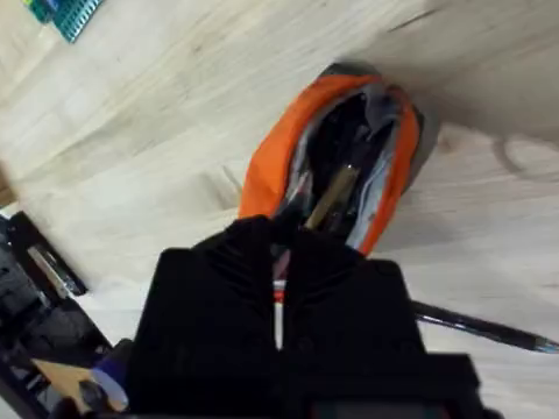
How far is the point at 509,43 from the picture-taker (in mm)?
236

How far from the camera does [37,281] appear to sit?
76.1 centimetres

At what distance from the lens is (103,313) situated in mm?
843

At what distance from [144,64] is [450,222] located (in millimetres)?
294

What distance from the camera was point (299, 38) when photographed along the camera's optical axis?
29.5 centimetres

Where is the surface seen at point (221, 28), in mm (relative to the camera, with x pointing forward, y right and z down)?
(320, -44, -138)

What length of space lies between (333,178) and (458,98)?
9.2cm

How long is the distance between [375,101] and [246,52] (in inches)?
5.06

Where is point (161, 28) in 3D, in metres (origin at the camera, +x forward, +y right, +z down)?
(0.349, -0.098, -0.150)

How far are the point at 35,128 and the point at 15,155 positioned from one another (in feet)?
0.351

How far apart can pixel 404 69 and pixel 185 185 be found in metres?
0.269

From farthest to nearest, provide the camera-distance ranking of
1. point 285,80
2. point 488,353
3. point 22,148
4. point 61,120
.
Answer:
1. point 22,148
2. point 61,120
3. point 488,353
4. point 285,80

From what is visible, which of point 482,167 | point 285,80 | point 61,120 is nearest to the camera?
point 482,167

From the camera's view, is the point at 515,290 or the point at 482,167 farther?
the point at 515,290

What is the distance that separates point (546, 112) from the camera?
248mm

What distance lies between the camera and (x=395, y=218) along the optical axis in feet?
1.141

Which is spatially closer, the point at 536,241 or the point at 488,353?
the point at 536,241

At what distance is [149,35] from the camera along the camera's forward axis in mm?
359

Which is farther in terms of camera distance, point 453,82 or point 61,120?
point 61,120

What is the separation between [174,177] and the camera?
0.461m

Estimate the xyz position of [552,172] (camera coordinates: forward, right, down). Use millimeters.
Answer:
(267, 170, -23)

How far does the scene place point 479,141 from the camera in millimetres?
277

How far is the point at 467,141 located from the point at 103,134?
1.250ft
